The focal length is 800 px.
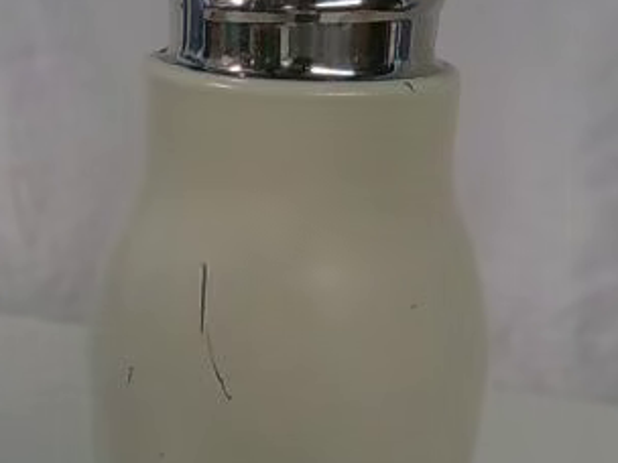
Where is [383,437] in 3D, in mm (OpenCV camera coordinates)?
(11, 30, 116)

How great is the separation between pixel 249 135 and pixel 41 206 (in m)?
0.486

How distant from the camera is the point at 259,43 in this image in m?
0.108

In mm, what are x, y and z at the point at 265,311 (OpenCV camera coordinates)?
(-6, 11, 108)

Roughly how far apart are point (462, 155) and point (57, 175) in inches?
10.71

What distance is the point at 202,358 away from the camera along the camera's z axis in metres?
0.111

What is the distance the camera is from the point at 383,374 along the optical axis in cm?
11.3

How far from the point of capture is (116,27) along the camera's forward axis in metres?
0.513

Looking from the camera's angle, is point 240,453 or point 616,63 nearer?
point 240,453

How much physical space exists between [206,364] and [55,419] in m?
0.316

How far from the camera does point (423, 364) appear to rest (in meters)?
0.117

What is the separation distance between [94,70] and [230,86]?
44.6 centimetres

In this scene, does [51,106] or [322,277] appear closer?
[322,277]

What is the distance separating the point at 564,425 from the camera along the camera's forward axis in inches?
17.17

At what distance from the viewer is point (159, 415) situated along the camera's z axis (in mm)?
116

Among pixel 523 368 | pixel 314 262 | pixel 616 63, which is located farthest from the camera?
pixel 523 368

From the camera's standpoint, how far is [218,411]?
11.2cm

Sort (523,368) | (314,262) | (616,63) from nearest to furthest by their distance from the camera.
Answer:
(314,262) < (616,63) < (523,368)

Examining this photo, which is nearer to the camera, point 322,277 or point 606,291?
point 322,277

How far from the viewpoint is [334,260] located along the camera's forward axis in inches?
4.31

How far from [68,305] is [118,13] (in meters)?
0.212

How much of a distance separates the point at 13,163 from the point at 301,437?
49.2 centimetres

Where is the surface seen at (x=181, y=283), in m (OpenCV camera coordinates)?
(-0.018, 0.007, 0.111)
